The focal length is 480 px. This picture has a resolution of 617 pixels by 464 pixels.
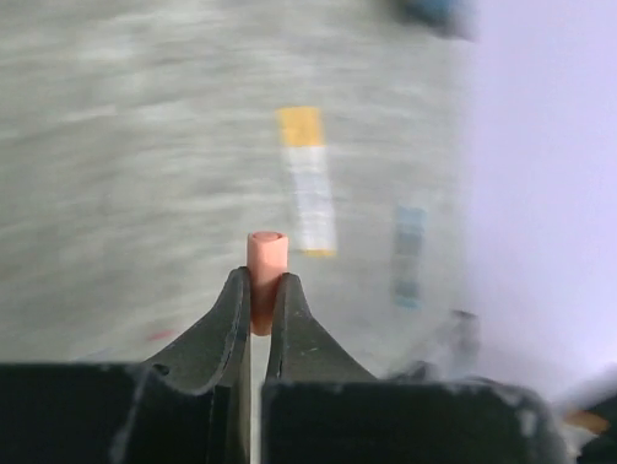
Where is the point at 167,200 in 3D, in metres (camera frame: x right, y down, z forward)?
(-0.085, -0.019, 0.286)

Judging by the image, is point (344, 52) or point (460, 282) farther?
point (460, 282)

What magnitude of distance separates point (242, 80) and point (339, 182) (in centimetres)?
15.1

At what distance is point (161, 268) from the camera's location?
28.5cm

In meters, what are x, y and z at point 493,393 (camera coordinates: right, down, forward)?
(0.013, 0.011, 0.033)

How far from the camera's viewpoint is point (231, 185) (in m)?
0.332

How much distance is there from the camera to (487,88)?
731mm

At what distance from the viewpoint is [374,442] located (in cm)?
3.1

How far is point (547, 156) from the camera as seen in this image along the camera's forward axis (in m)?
0.696

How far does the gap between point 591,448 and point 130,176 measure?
0.285 m

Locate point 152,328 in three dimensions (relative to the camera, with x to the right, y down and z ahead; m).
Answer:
(-0.092, 0.057, 0.282)

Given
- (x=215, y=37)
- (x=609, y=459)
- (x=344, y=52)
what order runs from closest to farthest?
(x=609, y=459), (x=215, y=37), (x=344, y=52)

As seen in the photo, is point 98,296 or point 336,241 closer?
point 98,296

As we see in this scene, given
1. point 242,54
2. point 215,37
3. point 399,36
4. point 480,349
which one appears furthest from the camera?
point 480,349

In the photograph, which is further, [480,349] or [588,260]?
[480,349]

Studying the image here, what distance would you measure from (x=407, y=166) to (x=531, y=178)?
24.1cm

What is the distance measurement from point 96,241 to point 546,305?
0.666 m

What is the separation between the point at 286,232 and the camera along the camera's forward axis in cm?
38.7

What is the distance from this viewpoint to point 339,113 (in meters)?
0.448

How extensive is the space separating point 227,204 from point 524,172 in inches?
21.30

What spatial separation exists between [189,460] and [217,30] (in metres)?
0.310

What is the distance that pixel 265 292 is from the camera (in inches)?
4.82

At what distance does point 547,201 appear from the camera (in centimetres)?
70.2
